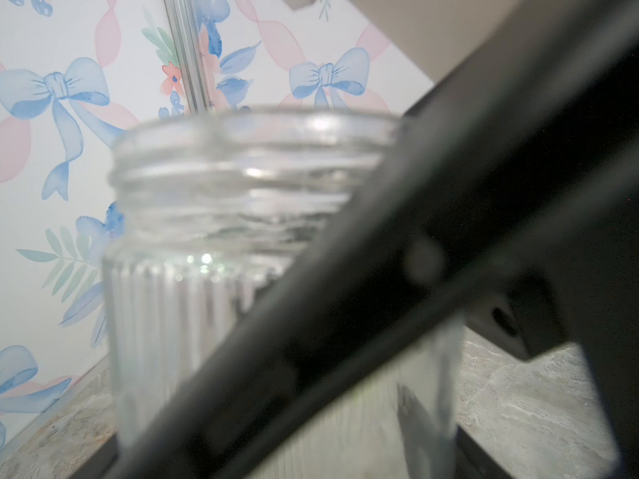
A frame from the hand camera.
How far does the camera sit from the spot at column 80, row 415? 34.6 cm
How far does the camera sit from the spot at column 193, row 76? 52.3 cm
How far does the camera sit from the spot at column 37, row 80? 31.9 cm
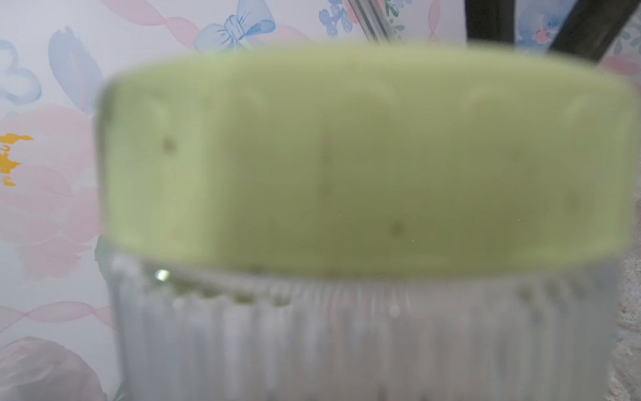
How far does the camera sit from the spot at column 15, row 225? 43.5 cm
How far does the camera sit from the spot at column 631, row 325? 25.2 cm
How far does the camera sit from the spot at column 24, row 264? 43.7 cm
